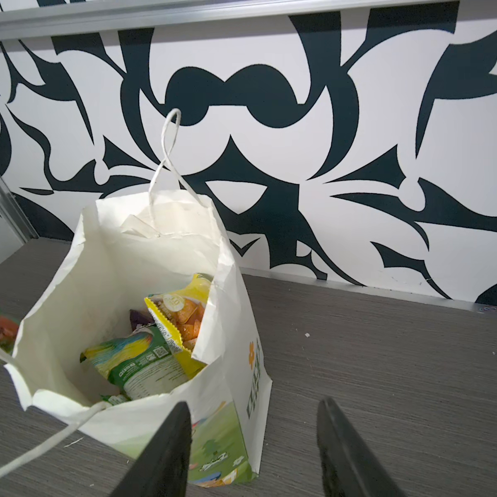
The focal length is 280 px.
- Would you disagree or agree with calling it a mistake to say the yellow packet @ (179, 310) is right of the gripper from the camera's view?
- agree
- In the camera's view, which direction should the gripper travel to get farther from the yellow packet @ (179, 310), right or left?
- right
